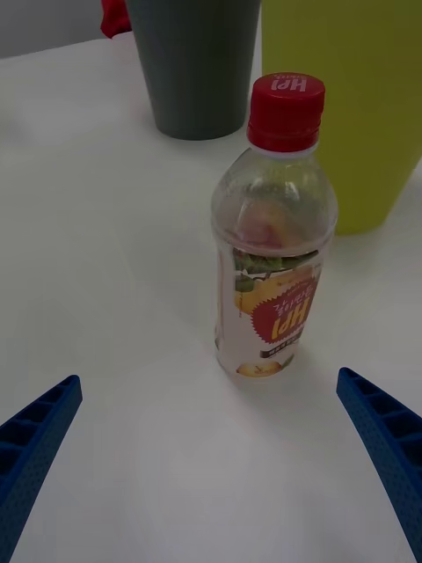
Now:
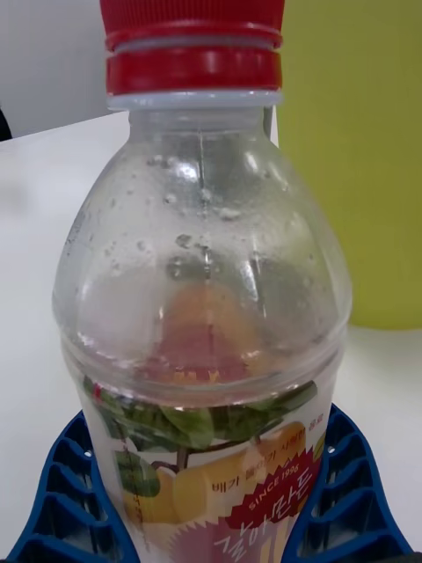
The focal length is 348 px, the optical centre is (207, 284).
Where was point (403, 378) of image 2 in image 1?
[341, 260]
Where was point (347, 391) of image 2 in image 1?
hidden
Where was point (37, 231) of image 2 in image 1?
[46, 151]
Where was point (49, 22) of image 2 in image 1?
out of view
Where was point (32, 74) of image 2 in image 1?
out of view
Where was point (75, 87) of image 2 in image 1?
out of view
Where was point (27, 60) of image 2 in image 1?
out of view
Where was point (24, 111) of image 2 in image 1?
out of view
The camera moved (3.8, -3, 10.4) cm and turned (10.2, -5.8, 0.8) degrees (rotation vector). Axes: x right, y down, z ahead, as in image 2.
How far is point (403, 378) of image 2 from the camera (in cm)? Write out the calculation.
In image 1: (341, 260)
Lens distortion: small
Corrected for the turn = (341, 260) rotated by (-10.2, 5.8, -0.8) degrees = (384, 320)
Disparity in y = 320 − 378 = -58 px
Pixels from centre = 320 − 284 = 36 px
Depth = (focal length × move down − pixels from centre × move ahead) ÷ disparity = (348 × (-3) − 36 × 10.4) ÷ (-58) = (-1044 − 374.4) ÷ (-58) = -1418.4 ÷ (-58) = 24.5 cm
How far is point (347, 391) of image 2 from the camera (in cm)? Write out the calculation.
In image 1: hidden, so can't triangulate
Depth by eye ≈ 23.0 cm
